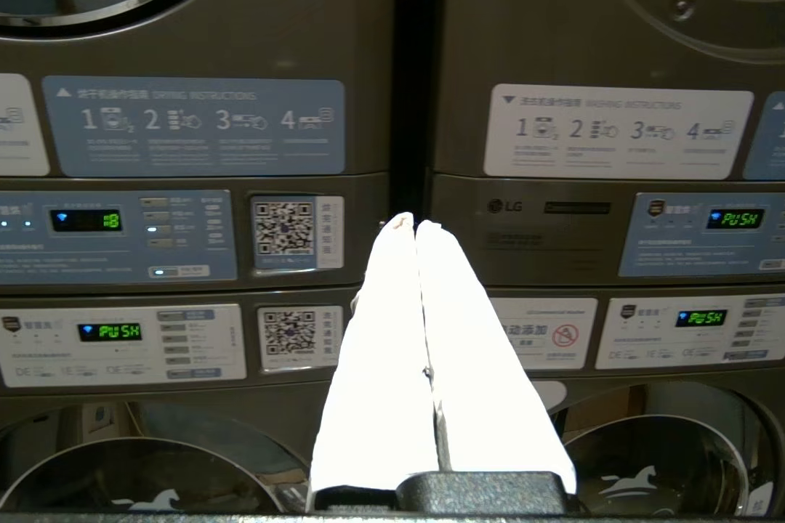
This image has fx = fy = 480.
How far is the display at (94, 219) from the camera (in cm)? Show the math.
Actual span ≈ 6.8 cm
Edges: (52, 221), (121, 219)
Span in the image = √((121 − 52)² + (221 − 219)²) = 69 px
Distance = focal length × actual span ÷ span in the image = 480 × 6.8 ÷ 69 = 47.3 cm
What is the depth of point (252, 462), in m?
0.650
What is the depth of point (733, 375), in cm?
64.8
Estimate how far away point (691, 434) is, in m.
0.704
